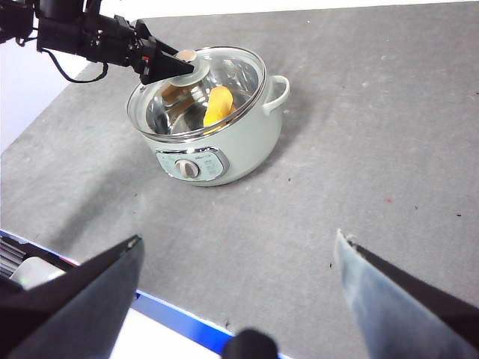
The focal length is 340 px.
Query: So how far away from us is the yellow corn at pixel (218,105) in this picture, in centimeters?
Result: The depth is 60.4 centimeters.
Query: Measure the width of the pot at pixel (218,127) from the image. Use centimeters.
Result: 22.6 centimeters wide.
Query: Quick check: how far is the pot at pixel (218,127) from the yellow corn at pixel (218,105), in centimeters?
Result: ~13.2 centimeters
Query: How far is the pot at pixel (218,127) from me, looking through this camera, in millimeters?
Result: Maybe 486 millimeters.
